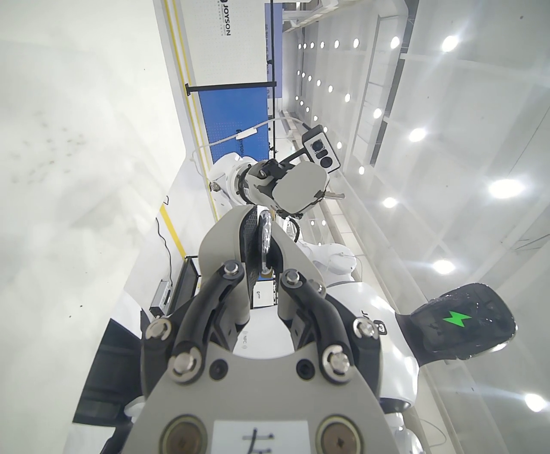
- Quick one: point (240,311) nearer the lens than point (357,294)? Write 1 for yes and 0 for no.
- 1
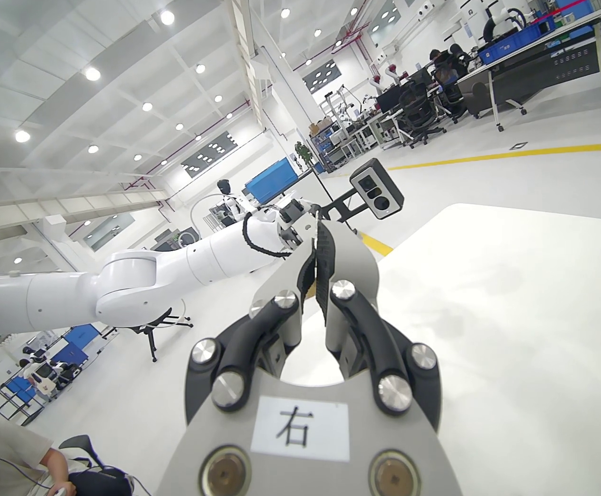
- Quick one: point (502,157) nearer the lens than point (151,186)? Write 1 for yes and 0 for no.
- 1
